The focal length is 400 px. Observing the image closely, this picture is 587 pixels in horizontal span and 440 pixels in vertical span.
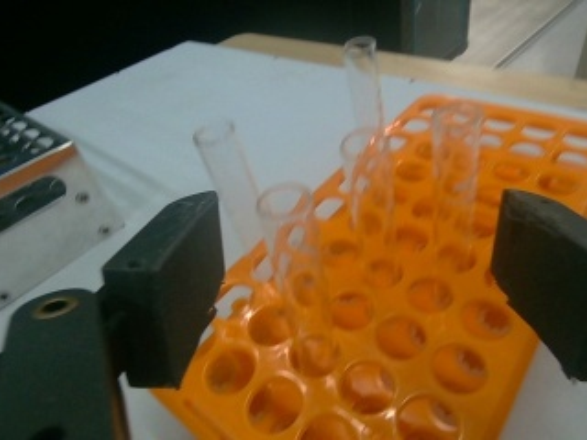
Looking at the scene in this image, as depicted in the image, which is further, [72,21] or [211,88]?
[72,21]

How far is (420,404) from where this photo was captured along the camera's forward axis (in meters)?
0.125

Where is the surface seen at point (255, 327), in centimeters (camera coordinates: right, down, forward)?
(-1.4, 4.3, 16.0)

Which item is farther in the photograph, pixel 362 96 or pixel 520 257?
pixel 362 96

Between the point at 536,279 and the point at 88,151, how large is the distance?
427 millimetres

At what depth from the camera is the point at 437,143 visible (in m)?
0.125

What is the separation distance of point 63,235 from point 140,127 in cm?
18.9

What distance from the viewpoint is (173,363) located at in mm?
76

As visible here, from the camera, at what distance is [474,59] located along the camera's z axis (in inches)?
77.31

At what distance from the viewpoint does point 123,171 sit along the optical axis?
0.371 meters

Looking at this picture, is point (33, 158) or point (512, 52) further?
point (512, 52)

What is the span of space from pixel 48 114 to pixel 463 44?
1.944 meters

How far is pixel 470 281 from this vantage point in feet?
0.503

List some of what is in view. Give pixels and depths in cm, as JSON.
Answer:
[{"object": "orange rack", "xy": [477, 286], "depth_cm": 15.1}]

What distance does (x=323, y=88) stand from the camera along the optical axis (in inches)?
16.72

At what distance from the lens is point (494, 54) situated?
197.8cm

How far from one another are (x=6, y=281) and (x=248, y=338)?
0.196 meters

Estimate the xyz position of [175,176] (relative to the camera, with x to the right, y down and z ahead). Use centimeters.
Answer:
(-9.9, -3.7, 34.9)
